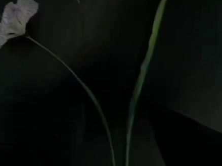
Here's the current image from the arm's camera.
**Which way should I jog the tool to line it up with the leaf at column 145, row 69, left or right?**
That's right.

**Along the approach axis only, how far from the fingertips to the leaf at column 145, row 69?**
8 millimeters forward.

